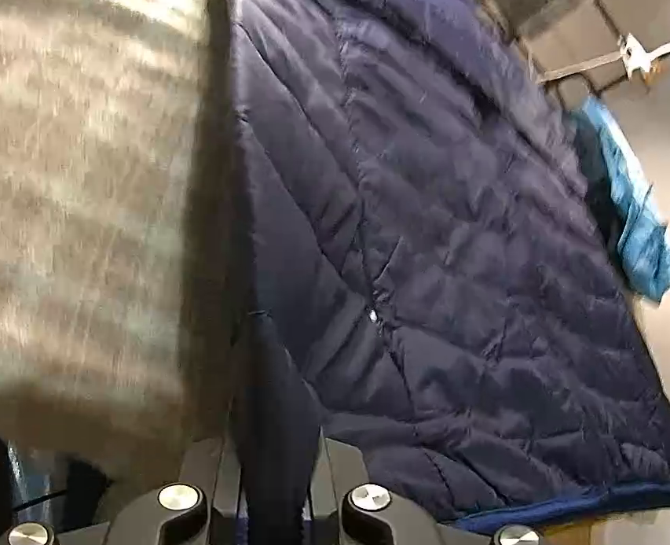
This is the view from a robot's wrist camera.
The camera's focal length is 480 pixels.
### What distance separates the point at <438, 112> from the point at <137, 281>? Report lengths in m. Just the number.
0.285

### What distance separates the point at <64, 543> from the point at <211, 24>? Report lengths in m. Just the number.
0.294

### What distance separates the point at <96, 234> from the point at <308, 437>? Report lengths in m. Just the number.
0.140

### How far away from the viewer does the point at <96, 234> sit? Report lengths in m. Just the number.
0.187

